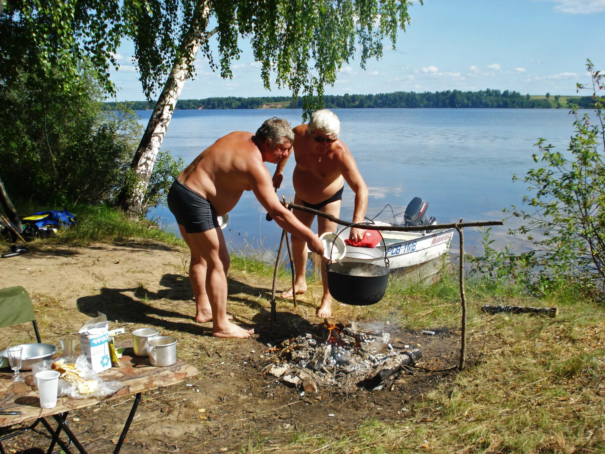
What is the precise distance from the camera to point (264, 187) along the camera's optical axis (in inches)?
134

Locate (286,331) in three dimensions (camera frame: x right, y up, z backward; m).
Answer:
(-0.15, -0.97, -4.23)

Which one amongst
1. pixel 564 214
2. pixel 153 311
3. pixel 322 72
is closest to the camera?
pixel 153 311

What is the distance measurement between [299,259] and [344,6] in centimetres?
538

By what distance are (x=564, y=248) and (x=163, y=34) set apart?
19.9ft

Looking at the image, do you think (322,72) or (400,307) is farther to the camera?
(322,72)

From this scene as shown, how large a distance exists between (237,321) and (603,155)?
492cm

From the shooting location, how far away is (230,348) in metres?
3.85

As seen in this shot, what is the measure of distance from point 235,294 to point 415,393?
2.70 meters

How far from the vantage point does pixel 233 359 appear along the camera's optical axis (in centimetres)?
367

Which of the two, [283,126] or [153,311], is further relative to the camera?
[153,311]

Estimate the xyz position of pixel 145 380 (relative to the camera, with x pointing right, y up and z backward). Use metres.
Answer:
(-0.75, -0.73, -2.18)

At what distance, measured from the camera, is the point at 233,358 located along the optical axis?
3686mm

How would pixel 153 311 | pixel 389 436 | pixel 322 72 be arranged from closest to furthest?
pixel 389 436 → pixel 153 311 → pixel 322 72

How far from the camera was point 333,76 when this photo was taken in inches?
312

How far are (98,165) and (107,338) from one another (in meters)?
7.42

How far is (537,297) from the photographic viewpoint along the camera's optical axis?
5602mm

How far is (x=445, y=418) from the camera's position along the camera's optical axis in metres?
2.70

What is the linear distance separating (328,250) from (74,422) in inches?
89.6

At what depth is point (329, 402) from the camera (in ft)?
10.1

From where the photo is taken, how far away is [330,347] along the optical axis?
356 centimetres

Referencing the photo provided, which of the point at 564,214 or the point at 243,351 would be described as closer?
the point at 243,351

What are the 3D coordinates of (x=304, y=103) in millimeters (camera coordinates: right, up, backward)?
(38, 2184, -8109)
